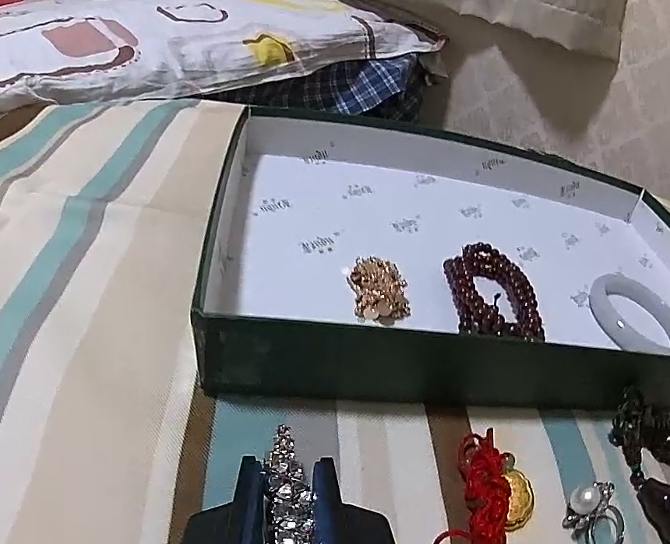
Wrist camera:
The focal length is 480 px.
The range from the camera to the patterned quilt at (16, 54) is 0.489 m.
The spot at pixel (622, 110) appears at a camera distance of 0.792 m.
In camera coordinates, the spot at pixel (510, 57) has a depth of 0.906 m.
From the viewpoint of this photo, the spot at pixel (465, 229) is 0.283 m away.
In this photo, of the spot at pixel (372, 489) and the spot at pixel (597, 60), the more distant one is the spot at pixel (597, 60).
